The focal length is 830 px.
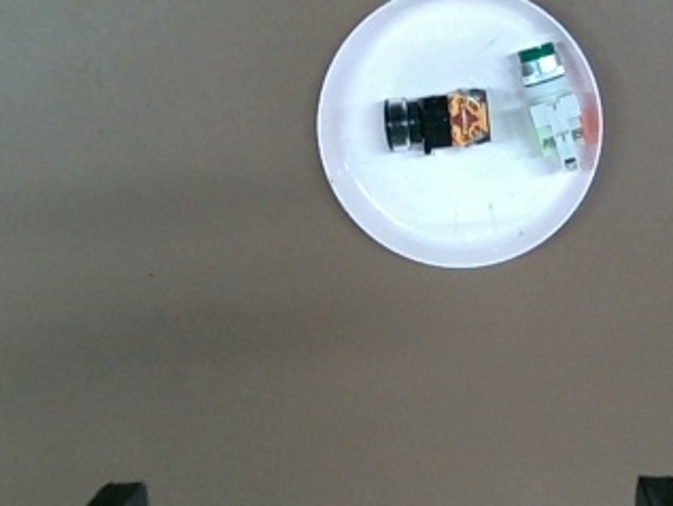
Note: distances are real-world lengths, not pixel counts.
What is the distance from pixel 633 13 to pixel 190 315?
366mm

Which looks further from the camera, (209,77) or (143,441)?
(143,441)

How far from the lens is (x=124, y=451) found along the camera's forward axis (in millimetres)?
639

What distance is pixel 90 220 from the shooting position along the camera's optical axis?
1.953ft

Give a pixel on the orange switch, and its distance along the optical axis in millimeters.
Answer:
(444, 122), 510 millimeters

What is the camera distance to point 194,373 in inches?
24.16

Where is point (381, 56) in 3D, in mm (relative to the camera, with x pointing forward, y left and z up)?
(531, -29, 128)

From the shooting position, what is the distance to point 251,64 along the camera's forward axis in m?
0.550

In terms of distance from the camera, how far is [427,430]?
598mm

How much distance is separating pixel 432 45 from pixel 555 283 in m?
0.182

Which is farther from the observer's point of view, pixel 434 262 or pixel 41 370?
pixel 41 370

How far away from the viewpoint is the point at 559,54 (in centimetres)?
50.6

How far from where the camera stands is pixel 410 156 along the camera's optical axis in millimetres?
546

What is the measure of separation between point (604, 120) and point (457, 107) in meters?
0.101

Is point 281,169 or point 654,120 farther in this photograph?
point 281,169

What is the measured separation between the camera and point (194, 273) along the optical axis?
594 mm

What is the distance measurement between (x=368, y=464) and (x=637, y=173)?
28.3 centimetres

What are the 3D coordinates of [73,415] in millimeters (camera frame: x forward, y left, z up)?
(637, 187, -116)
